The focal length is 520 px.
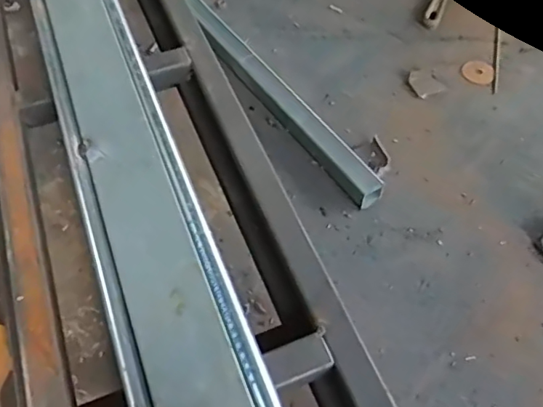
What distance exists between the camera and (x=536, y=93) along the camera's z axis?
96.8cm

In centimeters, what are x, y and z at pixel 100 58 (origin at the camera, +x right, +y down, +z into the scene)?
(-25.5, -21.6, 78.0)

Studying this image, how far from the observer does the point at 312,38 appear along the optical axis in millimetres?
1071

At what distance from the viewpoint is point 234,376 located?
515 mm

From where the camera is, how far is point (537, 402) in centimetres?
66.0

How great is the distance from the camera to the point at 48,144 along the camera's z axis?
890 mm

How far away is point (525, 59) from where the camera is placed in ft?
3.35

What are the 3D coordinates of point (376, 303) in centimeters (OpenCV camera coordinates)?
(14.9, 14.3, 74.5)

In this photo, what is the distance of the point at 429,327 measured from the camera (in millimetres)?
718

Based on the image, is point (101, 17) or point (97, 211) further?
point (101, 17)

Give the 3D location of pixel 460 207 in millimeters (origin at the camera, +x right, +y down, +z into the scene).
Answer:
(299, 6, 827)

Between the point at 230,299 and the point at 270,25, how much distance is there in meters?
0.70

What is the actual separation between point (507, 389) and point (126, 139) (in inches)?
23.24

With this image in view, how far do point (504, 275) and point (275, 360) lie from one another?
1.299 ft

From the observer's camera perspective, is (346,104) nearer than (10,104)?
No

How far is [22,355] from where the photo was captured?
0.56 m

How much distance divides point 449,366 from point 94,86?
624mm

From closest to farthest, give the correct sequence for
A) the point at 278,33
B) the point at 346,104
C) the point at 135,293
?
the point at 135,293
the point at 346,104
the point at 278,33

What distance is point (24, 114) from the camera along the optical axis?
791mm

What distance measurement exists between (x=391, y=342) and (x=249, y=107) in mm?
483

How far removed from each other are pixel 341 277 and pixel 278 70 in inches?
17.70

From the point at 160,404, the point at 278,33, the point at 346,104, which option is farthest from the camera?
the point at 278,33

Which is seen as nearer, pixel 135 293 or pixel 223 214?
pixel 135 293
